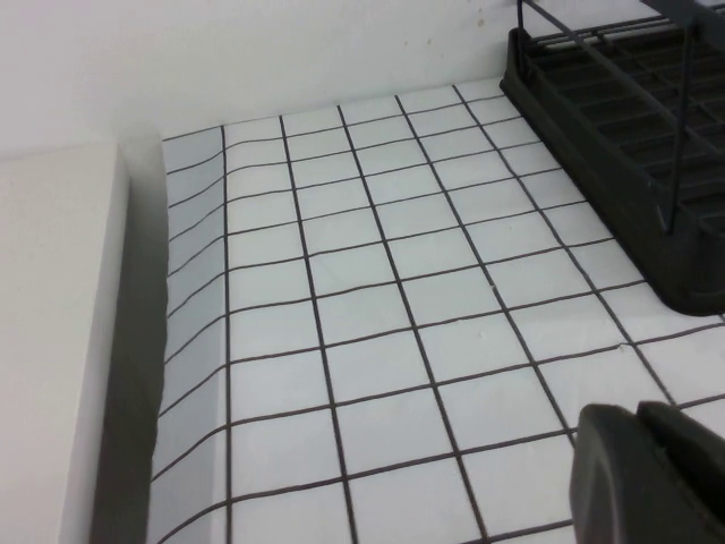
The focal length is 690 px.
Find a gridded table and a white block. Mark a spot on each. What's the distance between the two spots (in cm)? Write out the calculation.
Gridded table: pixel (374, 296), depth ≈ 35.8 cm
White block: pixel (51, 341), depth ≈ 34.9 cm
Difference across the image ≈ 16.4 cm
Depth difference = 35.8 − 34.9 = 0.9 cm
Straight-line distance = √(difference across the image² + depth difference²) = √(16.4² + 0.9²) = 16.4 cm
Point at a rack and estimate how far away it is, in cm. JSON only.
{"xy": [634, 146], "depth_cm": 42.4}
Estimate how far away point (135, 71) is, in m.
0.49
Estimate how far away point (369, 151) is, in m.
0.48
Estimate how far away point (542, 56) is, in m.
0.54
